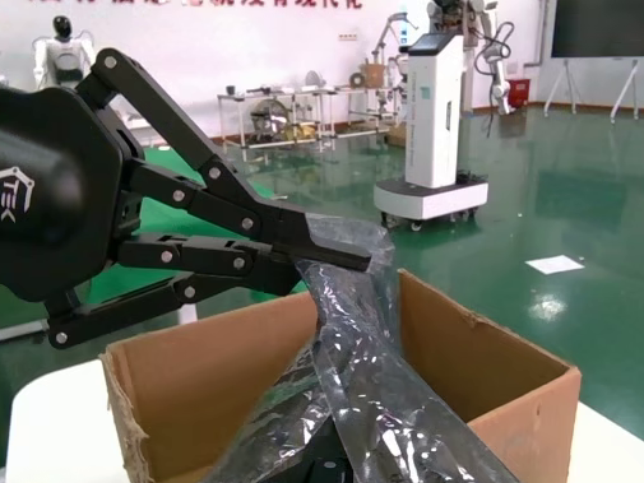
Estimate the extra distance from the camera to point (x=476, y=15) compared with point (x=60, y=196).
A) 2.73 meters
B) 5.38 meters
Answer: A
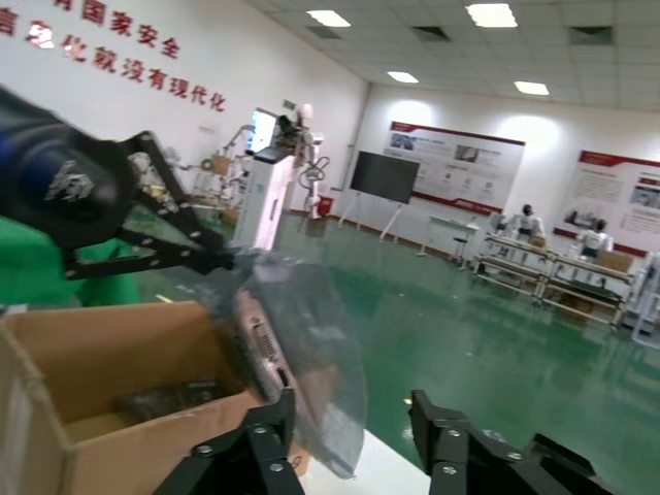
Estimate the extra distance from the camera to point (x=103, y=132) compared with point (x=66, y=265).
A) 1.18 meters
B) 4.99 meters
C) 1.90 meters
D) 3.08 meters
Answer: B
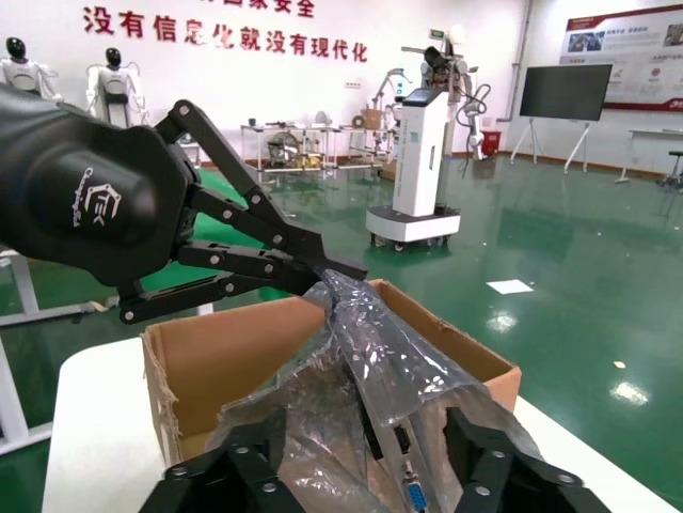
Estimate the extra distance from the camera to point (x=422, y=200) compared with point (x=75, y=204).
A) 3.02 meters
B) 6.07 meters
Answer: A
